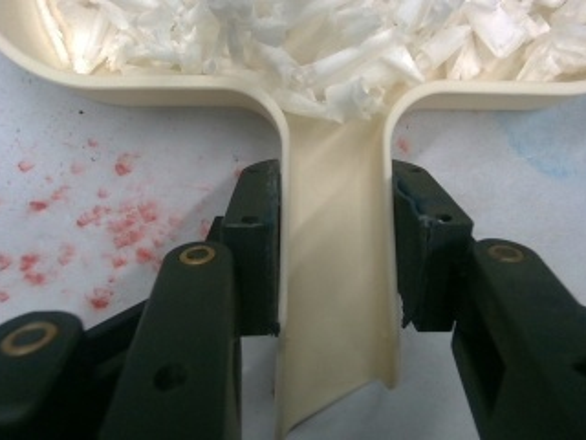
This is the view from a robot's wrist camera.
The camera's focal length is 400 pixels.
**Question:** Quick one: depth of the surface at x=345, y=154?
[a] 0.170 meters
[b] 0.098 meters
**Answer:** b

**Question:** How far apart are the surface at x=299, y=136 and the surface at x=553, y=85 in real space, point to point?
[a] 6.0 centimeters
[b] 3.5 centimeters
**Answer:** a

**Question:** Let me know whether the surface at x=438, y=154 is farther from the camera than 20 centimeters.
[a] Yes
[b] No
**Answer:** b

